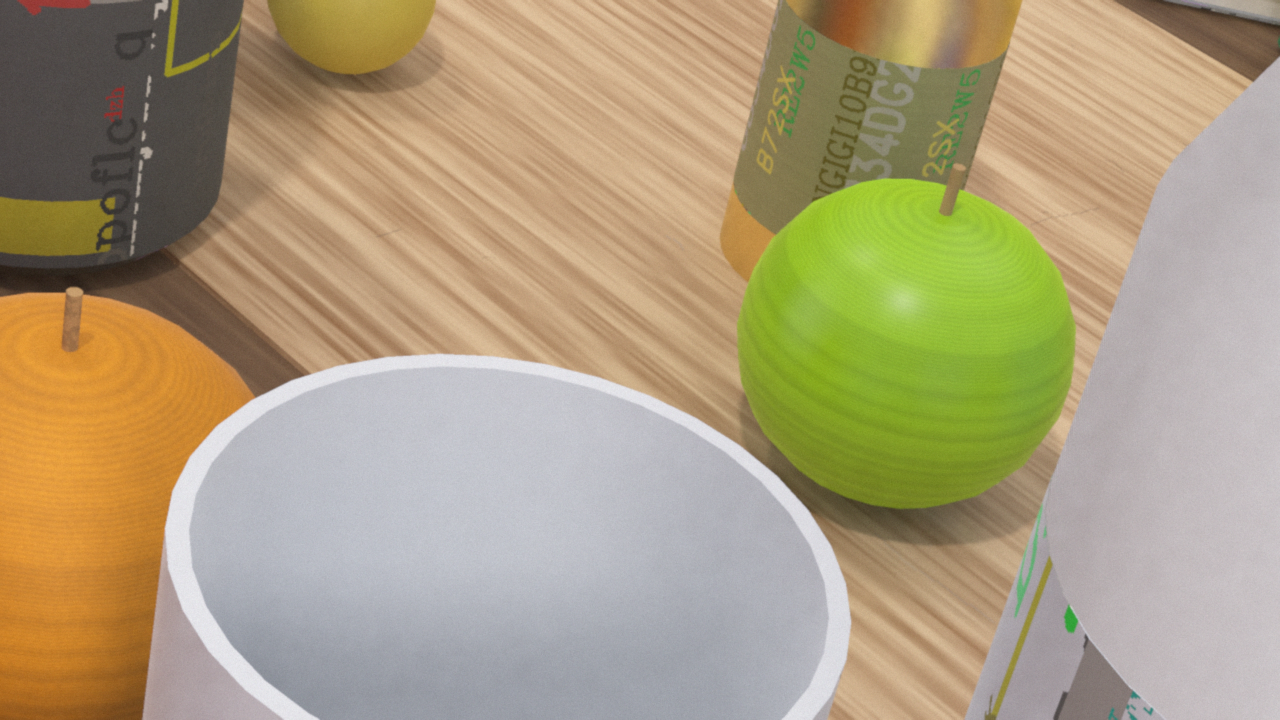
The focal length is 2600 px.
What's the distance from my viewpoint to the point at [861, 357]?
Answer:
18.9 in
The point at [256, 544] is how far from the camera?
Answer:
14.7 in
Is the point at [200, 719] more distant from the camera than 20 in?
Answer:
no
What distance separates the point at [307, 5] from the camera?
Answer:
23.3 in
